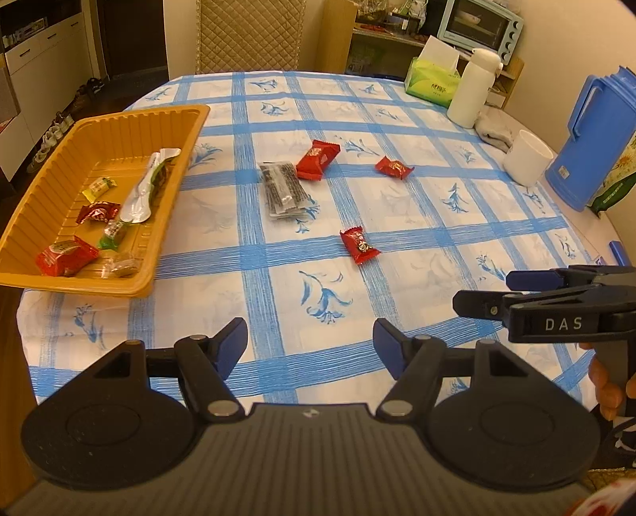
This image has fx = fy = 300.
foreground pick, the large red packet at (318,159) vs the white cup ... the large red packet
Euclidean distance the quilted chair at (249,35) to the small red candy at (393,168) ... 99.8 centimeters
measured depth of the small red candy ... 38.3 centimeters
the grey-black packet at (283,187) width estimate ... 4.2 centimeters
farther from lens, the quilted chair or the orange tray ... the quilted chair
